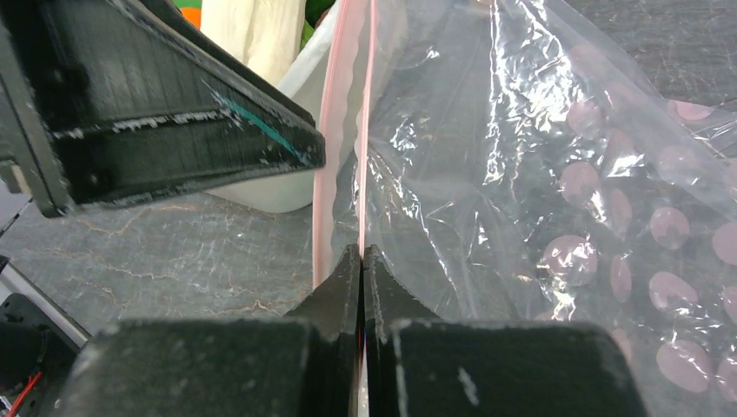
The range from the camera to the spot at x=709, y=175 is 279 millimeters.
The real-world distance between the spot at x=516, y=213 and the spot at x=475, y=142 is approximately 75 millimeters.
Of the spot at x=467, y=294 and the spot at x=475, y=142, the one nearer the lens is the spot at x=467, y=294.
